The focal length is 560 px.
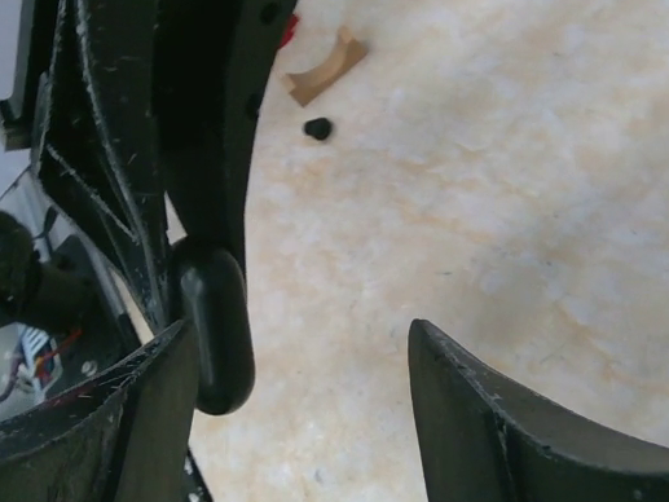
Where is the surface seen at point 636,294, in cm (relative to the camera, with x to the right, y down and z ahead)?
(16.6, 2.4, 31.2)

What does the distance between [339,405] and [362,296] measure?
0.077 m

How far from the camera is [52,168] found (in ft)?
0.655

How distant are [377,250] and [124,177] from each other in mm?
258

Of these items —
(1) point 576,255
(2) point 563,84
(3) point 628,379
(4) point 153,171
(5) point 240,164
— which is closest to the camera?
(4) point 153,171

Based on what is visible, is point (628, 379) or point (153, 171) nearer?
point (153, 171)

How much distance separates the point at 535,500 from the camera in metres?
0.069

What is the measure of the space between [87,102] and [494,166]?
0.284m

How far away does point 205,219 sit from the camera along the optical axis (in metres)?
0.213

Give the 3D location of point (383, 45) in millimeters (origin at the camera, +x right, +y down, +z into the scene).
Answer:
(43, -182, 498)

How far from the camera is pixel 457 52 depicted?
1.478 feet

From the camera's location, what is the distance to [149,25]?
0.155m

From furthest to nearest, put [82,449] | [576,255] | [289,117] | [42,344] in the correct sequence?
[42,344]
[289,117]
[576,255]
[82,449]

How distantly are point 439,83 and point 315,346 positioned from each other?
0.228m

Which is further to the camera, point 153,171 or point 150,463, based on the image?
point 153,171

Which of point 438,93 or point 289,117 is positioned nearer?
point 438,93

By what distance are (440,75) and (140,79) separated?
13.07 inches

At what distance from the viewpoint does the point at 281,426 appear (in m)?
0.393

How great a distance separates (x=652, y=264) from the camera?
314mm

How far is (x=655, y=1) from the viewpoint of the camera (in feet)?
1.246

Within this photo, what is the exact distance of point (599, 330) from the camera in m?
0.314

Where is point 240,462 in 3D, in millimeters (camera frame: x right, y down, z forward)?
(-68, 152, 397)

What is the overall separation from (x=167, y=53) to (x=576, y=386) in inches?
10.43
